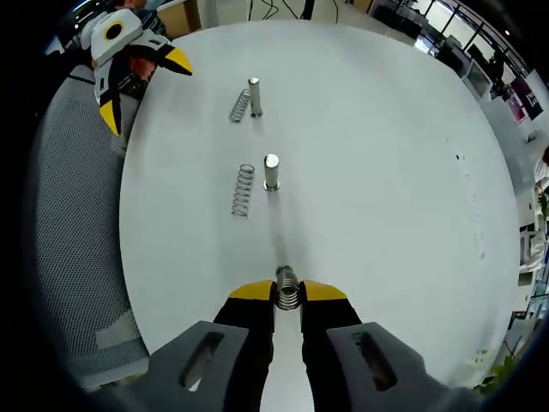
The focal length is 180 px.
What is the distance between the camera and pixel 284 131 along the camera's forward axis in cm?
20.8

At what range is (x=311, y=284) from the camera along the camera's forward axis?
10.4cm

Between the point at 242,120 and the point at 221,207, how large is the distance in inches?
4.45

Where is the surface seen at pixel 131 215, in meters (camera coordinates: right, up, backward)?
(-0.192, -0.017, -0.173)

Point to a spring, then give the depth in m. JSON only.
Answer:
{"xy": [287, 291], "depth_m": 0.117}

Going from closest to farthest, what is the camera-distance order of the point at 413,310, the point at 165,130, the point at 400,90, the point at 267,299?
the point at 267,299
the point at 413,310
the point at 165,130
the point at 400,90

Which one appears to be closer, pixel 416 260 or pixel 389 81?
pixel 416 260

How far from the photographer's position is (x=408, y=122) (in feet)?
0.76

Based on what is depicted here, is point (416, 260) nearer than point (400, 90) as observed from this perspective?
Yes

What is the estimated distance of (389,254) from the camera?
17.8cm

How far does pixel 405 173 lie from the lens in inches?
8.09

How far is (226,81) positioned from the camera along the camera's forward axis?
0.754ft

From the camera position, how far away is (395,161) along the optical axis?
209 millimetres

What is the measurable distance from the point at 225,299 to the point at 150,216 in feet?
0.42

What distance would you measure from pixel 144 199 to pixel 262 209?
15.1cm

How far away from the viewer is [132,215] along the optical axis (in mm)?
173

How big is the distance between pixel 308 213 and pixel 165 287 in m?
0.18

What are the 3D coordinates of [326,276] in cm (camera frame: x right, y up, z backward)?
(4.5, -7.5, -16.9)
